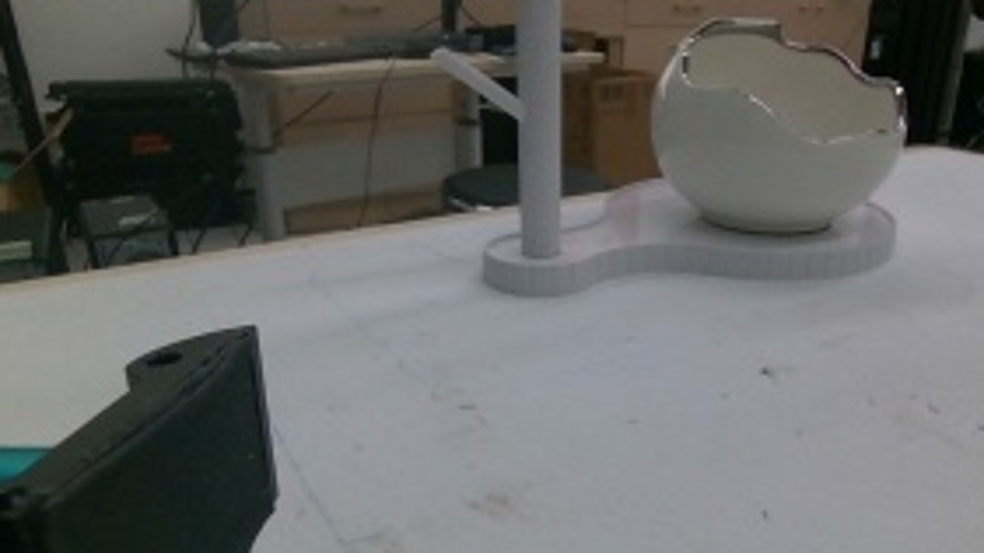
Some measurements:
So how far away from us is the white bowl in this picture? Reply in plain English. The white bowl sits 36.3 cm from the camera.
Ignore everything else; how wide is the white bowl? Reply in plain English. The white bowl is roughly 12.3 cm across.
